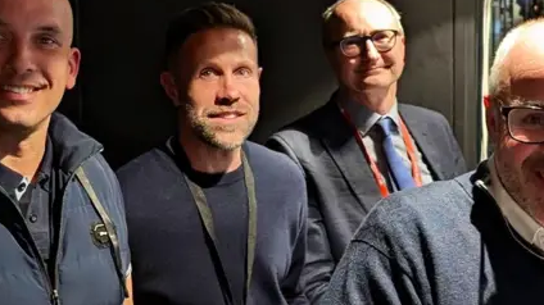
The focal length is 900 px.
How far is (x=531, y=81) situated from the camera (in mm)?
1376

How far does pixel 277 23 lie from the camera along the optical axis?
2891mm

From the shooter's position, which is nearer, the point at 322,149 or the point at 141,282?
the point at 141,282

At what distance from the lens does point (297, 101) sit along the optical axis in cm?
291

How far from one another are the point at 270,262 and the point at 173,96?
0.46m

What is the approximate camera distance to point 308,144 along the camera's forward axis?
2360 millimetres

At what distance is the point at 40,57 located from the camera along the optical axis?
5.34 ft

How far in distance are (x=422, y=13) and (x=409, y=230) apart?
1588 mm

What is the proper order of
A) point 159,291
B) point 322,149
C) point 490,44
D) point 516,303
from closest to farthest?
point 516,303 < point 159,291 < point 322,149 < point 490,44

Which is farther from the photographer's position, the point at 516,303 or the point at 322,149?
the point at 322,149

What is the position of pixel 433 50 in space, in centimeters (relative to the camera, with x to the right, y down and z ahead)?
(52, -33, 288)

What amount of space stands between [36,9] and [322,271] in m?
0.99

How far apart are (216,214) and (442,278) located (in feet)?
2.53

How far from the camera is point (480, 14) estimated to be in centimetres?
290

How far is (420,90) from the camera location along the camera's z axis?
2897 millimetres

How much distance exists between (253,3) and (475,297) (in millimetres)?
1723

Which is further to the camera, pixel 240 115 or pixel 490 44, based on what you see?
pixel 490 44

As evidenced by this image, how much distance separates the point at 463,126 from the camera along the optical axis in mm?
2876

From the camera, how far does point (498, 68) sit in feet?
4.70

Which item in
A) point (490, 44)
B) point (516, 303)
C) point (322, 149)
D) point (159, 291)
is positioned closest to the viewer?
point (516, 303)

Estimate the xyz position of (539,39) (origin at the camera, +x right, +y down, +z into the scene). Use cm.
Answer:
(42, -18, 140)

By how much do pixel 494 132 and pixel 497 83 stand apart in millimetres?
79

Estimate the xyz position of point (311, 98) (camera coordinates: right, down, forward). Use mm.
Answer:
(127, -177, 2909)
